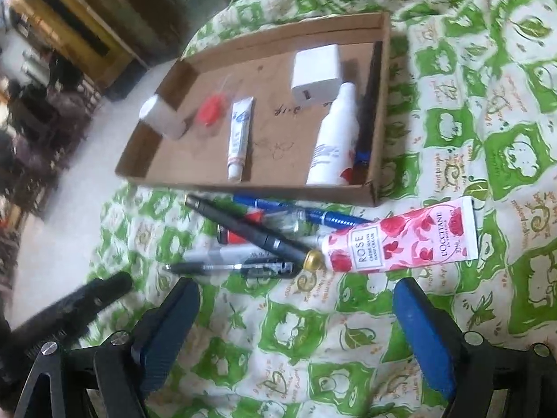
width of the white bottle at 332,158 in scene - 1.1 inches.
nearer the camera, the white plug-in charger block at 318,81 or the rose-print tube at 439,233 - The rose-print tube.
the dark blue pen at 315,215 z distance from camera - 7.5 inches.
